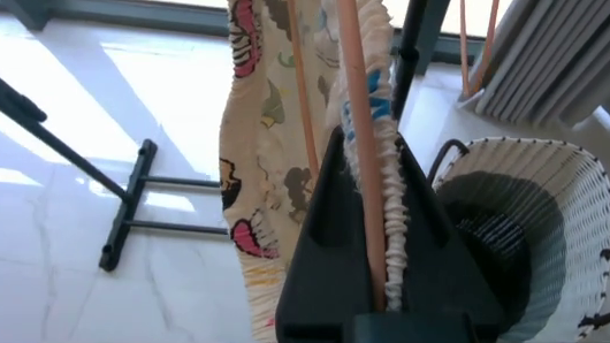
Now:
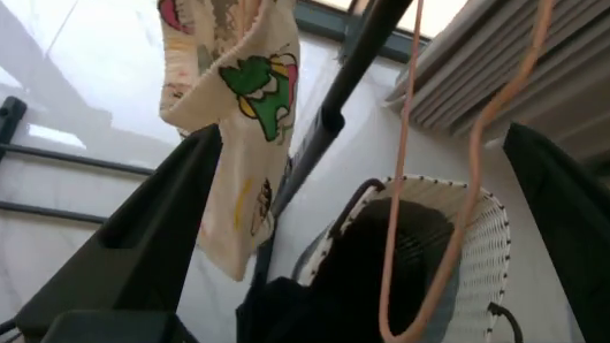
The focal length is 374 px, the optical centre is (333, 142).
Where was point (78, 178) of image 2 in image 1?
[200, 198]
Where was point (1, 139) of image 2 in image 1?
[142, 172]
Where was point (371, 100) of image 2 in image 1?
[445, 104]
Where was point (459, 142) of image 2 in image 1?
[542, 131]
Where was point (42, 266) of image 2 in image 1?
[178, 272]
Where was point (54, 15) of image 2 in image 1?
[172, 74]
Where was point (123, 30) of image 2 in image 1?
[223, 76]
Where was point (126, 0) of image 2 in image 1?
[222, 53]
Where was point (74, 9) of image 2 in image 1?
[185, 67]
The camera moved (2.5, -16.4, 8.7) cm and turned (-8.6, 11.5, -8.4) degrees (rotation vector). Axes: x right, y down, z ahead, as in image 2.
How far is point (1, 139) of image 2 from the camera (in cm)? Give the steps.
Same point in image 1: (142, 172)
Lens distortion: too large to triangulate
Depth by eye ≈ 90.8 cm
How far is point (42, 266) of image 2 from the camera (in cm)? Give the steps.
Same point in image 1: (178, 272)
Lens distortion: too large to triangulate
Depth by eye ≈ 88.0 cm
